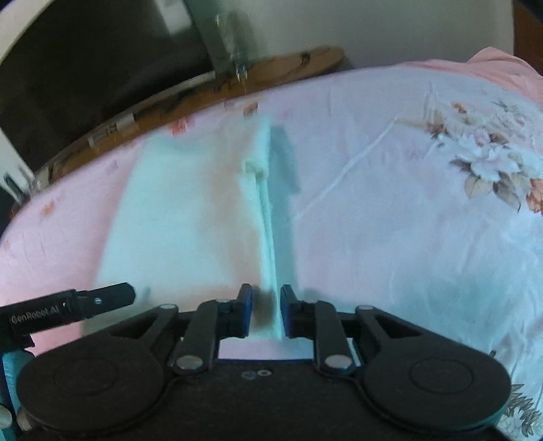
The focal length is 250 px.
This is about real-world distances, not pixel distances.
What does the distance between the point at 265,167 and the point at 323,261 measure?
0.093 metres

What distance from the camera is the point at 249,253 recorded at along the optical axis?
0.585 feet

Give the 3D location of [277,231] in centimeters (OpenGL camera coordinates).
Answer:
(1.0, 0.0, -22.7)

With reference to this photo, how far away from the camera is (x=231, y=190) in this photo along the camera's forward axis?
217 mm

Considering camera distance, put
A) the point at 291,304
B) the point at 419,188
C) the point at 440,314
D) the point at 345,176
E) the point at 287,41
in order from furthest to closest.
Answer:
the point at 287,41, the point at 345,176, the point at 419,188, the point at 440,314, the point at 291,304

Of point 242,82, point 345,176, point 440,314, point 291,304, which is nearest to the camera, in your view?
point 291,304

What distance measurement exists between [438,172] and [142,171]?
33.5cm

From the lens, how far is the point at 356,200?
227 millimetres

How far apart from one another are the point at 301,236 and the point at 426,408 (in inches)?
7.27

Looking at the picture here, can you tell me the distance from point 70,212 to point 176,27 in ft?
2.326

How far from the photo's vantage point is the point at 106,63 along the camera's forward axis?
668mm

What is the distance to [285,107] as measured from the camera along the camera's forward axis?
0.387 metres

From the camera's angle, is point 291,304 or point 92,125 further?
point 92,125

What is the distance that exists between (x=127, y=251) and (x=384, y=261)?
0.222 meters

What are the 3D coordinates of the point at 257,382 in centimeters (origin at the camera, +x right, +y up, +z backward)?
(-0.2, -3.5, -5.1)

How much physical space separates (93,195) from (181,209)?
29.8 cm

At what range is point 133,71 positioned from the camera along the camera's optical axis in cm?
72.5

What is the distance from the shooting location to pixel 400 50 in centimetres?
87.0

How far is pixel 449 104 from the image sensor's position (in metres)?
0.287

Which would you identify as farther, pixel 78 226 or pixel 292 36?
pixel 292 36

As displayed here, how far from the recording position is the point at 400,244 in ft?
0.612

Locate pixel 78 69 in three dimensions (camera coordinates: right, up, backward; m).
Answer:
(-0.761, 0.656, -0.649)

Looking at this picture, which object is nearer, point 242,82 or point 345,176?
point 345,176
